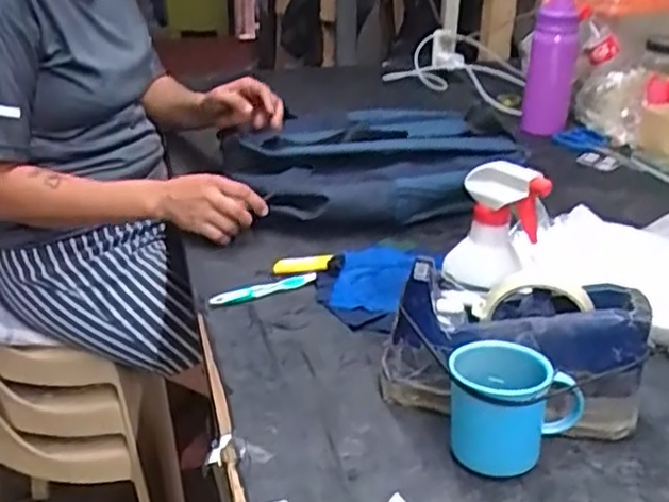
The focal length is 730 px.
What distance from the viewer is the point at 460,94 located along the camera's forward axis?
5.093 ft

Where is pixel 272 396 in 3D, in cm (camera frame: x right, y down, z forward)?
(-5.3, 12.6, 63.5)

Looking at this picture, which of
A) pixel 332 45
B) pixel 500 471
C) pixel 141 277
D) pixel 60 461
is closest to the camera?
pixel 500 471

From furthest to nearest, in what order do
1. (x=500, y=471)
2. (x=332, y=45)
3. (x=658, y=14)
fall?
1. (x=332, y=45)
2. (x=658, y=14)
3. (x=500, y=471)

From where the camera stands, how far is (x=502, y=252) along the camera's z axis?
0.65 meters

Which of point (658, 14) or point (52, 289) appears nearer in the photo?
point (52, 289)

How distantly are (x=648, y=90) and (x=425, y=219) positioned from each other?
0.57 m

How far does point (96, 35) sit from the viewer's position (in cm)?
107.2

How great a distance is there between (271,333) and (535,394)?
28.9 centimetres

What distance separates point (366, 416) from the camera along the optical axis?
62.7 centimetres

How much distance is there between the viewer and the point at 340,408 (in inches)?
24.95

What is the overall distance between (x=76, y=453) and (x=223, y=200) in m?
0.52

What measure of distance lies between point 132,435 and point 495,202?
720 millimetres

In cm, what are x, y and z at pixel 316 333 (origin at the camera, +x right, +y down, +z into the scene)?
(-1.8, 8.3, 73.6)

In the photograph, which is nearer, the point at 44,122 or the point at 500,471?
the point at 500,471

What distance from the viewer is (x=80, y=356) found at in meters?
1.04

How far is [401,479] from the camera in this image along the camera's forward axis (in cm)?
56.4

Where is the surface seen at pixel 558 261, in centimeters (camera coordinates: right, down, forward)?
(24.0, 1.1, 79.3)

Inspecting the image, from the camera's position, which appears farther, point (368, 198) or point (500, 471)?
point (368, 198)

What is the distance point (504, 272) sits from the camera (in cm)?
63.9

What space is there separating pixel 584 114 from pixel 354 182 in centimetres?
55.0

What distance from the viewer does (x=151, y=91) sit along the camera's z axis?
1088mm

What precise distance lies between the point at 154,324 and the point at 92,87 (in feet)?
1.09
